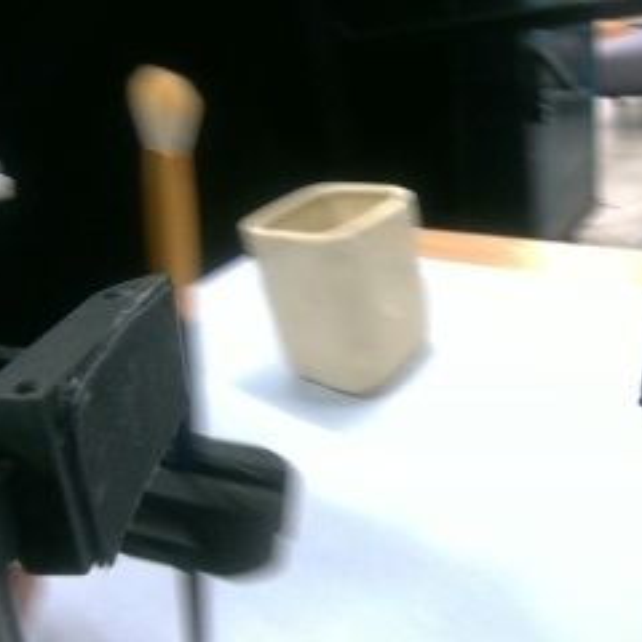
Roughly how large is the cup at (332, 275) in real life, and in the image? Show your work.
True size ≈ 13.4 cm
Endpoints: (325, 182), (342, 388)
Size in the image = √((342 - 325)² + (388 - 182)²) = 207 px
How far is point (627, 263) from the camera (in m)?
0.48
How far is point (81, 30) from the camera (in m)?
0.97
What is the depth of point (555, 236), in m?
1.83
